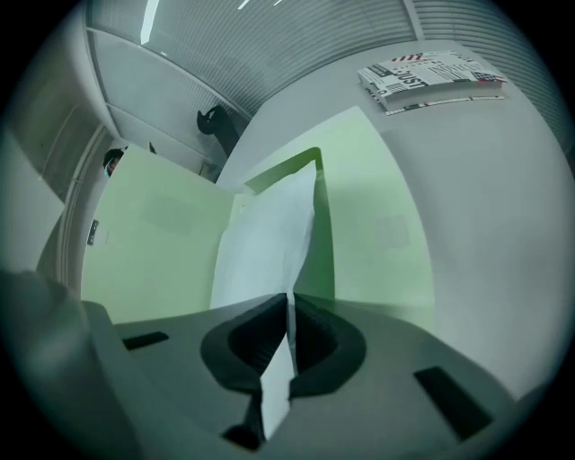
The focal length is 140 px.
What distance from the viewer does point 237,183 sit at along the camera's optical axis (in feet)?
1.341

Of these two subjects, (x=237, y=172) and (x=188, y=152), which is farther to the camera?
(x=188, y=152)

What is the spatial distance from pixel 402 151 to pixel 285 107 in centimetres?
46.9

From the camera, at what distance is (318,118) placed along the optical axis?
0.250m

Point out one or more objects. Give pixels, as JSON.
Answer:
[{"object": "paper", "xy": [269, 238]}, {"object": "folder", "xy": [383, 211]}]

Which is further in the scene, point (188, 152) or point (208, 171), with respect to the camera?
point (208, 171)

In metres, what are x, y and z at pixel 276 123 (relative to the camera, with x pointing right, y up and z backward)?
(-0.034, 0.348, -0.386)

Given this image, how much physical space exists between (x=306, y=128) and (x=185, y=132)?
5.210 ft

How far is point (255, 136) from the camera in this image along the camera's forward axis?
470mm

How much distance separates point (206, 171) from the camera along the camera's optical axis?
1.945 meters

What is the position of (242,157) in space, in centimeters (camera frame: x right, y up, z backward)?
(-17.1, 27.2, -47.7)

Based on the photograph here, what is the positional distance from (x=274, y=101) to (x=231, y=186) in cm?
50.2

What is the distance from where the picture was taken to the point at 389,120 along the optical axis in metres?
0.141

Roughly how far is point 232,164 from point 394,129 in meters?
0.572

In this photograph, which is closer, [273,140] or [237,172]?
[273,140]

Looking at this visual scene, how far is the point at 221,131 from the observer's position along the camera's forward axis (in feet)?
2.578

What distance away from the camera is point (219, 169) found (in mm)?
1783

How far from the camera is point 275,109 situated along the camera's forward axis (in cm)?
45.9
